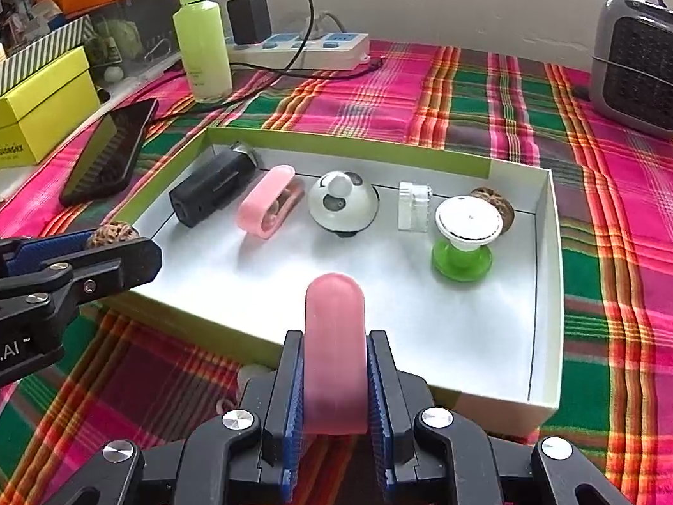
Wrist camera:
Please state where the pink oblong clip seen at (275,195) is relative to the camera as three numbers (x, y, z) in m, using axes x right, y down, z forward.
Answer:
(-0.032, -0.029, 0.228)
